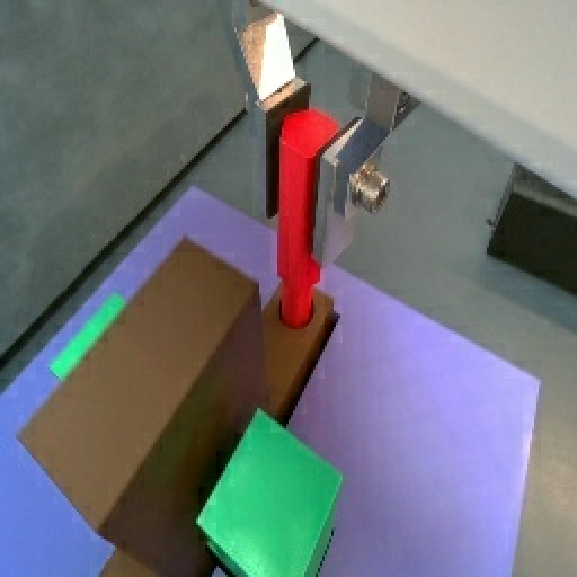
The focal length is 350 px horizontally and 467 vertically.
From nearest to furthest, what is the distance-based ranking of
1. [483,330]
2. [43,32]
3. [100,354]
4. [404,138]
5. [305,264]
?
[100,354] → [305,264] → [483,330] → [43,32] → [404,138]

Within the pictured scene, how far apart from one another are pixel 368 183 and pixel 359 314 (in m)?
0.10

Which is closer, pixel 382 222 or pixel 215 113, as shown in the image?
pixel 382 222

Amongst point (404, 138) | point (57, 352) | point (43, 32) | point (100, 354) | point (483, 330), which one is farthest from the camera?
point (404, 138)

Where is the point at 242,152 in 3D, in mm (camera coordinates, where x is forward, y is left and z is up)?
(372, 42, 110)

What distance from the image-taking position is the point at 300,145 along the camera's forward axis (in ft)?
0.41

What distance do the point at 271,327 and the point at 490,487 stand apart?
0.11 metres

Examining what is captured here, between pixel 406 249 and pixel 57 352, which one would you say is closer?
pixel 57 352

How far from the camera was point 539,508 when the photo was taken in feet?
0.63

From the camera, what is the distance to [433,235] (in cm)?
29.9

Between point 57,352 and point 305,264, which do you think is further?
point 57,352

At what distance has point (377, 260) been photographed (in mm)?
288

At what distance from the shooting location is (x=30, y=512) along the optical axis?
151 mm

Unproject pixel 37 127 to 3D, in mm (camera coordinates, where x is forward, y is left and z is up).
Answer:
(276, 193, 97)

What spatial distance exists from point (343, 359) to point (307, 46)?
41.7cm

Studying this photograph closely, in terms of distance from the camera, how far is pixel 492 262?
0.28 metres

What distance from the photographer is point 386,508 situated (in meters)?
0.15

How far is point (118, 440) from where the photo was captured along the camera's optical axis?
82 millimetres

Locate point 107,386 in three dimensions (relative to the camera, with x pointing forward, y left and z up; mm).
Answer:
(89, 44, -18)

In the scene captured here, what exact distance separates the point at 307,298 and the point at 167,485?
9.7 centimetres

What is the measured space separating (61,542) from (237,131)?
327 mm

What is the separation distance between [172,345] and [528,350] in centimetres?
24.8

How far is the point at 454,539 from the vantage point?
140mm
